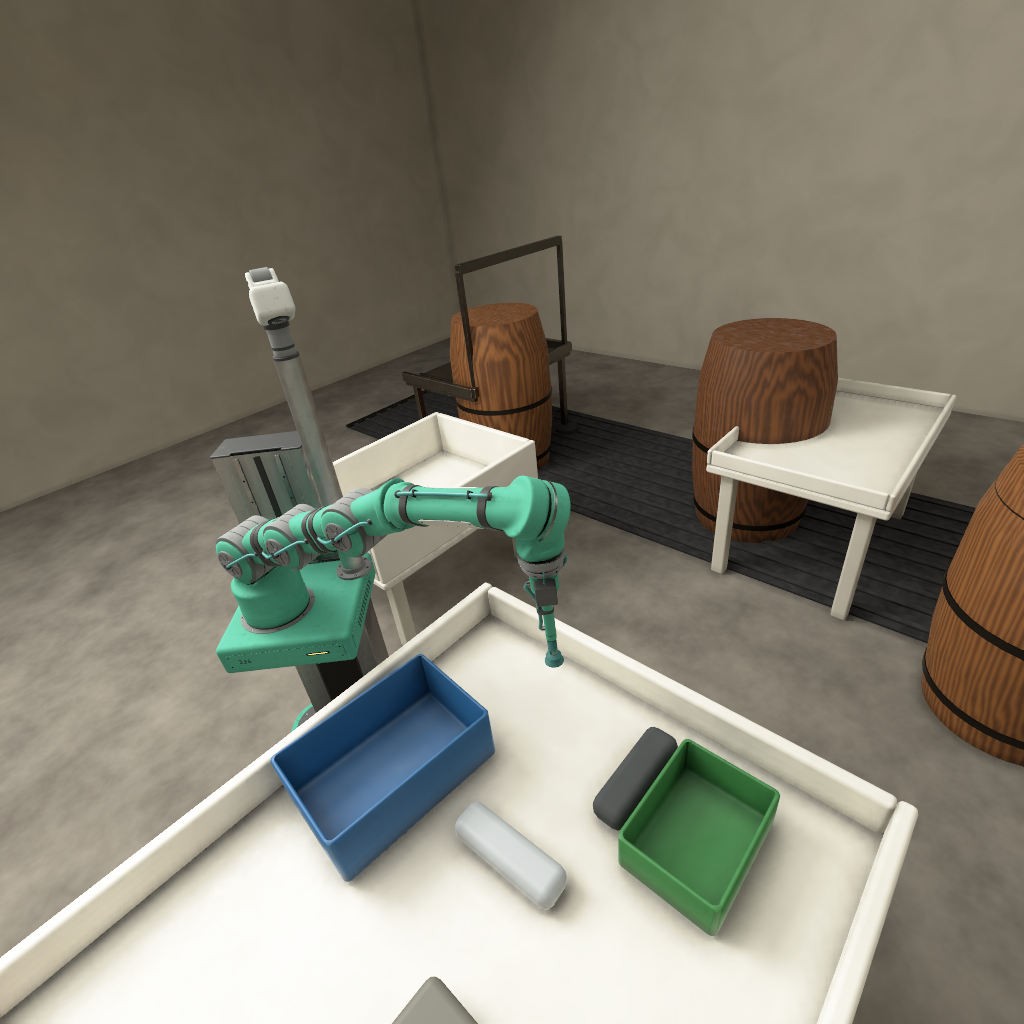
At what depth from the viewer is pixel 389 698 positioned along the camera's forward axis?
1.255m

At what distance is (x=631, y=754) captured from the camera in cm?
111.1

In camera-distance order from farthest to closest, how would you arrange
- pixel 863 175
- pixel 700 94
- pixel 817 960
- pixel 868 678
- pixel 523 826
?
pixel 700 94 > pixel 863 175 > pixel 868 678 > pixel 523 826 > pixel 817 960

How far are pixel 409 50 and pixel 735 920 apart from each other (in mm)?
6728

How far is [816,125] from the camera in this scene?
144.93 inches

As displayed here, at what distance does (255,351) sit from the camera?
507.9 centimetres

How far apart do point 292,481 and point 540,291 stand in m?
4.955

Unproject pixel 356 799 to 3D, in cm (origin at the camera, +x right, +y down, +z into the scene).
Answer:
(-30.9, 57.1, 113.3)

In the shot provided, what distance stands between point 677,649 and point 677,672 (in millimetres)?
124

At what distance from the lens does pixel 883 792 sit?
0.960 meters

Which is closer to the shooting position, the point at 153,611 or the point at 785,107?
the point at 153,611

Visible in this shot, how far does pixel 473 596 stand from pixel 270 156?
4.874m

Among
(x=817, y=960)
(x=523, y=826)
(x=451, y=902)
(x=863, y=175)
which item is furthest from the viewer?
(x=863, y=175)

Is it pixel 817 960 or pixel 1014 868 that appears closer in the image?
pixel 817 960

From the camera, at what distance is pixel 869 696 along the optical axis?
6.925 ft

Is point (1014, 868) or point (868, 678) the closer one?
point (1014, 868)

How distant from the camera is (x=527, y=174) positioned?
206.83 inches

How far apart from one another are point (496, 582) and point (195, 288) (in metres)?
3.684

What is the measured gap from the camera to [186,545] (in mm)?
3463

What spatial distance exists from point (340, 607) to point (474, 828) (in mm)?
586

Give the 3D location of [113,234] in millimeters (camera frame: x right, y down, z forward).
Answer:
(-2855, -1988, 4091)

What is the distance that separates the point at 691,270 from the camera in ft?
15.277

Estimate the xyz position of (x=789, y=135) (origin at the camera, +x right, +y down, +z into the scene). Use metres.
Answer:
(1.847, -2.507, 3.801)
